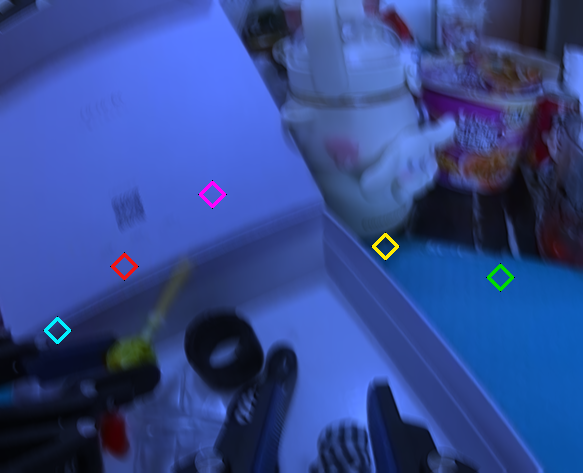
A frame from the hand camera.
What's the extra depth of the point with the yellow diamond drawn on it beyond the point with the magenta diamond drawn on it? 4.9 cm
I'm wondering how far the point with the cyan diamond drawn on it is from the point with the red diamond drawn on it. 6.0 cm
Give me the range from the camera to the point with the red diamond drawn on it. 19.9 cm
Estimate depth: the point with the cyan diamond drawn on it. 18.7 cm
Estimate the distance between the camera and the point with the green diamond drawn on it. 21.6 cm
